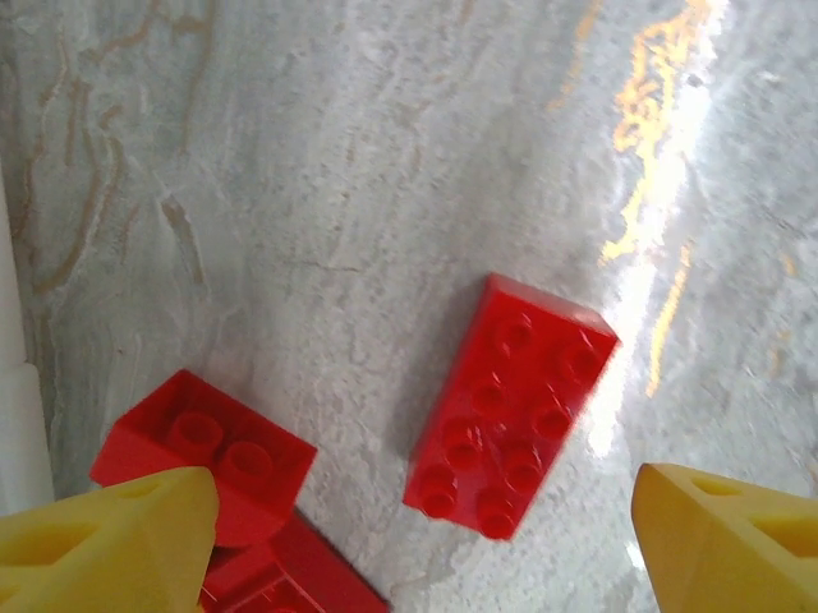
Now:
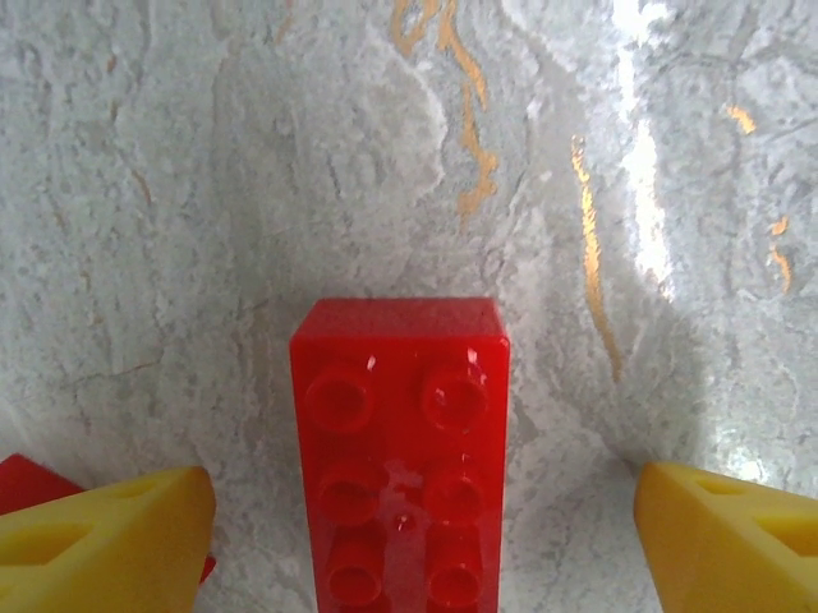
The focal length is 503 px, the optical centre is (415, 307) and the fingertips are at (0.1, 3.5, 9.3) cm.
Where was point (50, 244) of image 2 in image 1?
[333, 167]
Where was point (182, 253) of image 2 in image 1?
[418, 208]
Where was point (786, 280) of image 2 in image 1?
[774, 370]
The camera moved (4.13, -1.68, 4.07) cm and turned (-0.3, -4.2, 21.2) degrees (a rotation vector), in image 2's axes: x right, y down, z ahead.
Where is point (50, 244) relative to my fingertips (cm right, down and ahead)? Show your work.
Same point in image 1: (333, 167)
Lens distortion: small
Corrected for the turn = (333, 167) rotated by (0.3, 4.2, -21.2) degrees = (325, 198)
Parallax in x = 325 - 50 = 275 px
Pixels from centre = 325 - 415 = -90 px
Depth = (focal length * move right - pixels from centre * move ahead) / parallax = (503 * 4.13 - (-90) * 4.07) / 275 = (2077.39 - (-366.3)) / 275 = 2443.69 / 275 = 8.9 cm
Right of the camera = (x - centre x) * depth / focal length = (50 - 415) * 8.9 / 503 = -6.5 cm
Down from the camera = (y - centre y) * depth / focal length = (244 - 307) * 8.9 / 503 = -1.1 cm
Offset = (right, down, depth) - fingertips = (-6.5, -1.1, 8.9) - (0.1, 3.5, 9.3) = (-6.6, -4.6, -0.4) cm
Is that point where the fingertips would close? no
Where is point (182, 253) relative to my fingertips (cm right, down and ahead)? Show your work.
Same point in image 1: (418, 208)
Lens distortion: small
Corrected for the turn = (418, 208) rotated by (0.3, 4.2, -21.2) degrees = (418, 204)
Parallax in x = 418 - 182 = 236 px
Pixels from centre = 418 - 415 = 3 px
Depth = (focal length * move right - pixels from centre * move ahead) / parallax = (503 * 4.13 - 3 * 4.07) / 236 = (2077.39 - 12.21) / 236 = 2065.18 / 236 = 8.8 cm
Right of the camera = (x - centre x) * depth / focal length = (182 - 415) * 8.8 / 503 = -4.1 cm
Down from the camera = (y - centre y) * depth / focal length = (253 - 307) * 8.8 / 503 = -0.9 cm
Offset = (right, down, depth) - fingertips = (-4.1, -0.9, 8.8) - (0.1, 3.5, 9.3) = (-4.2, -4.4, -0.5) cm
Is that point where the fingertips would close? no
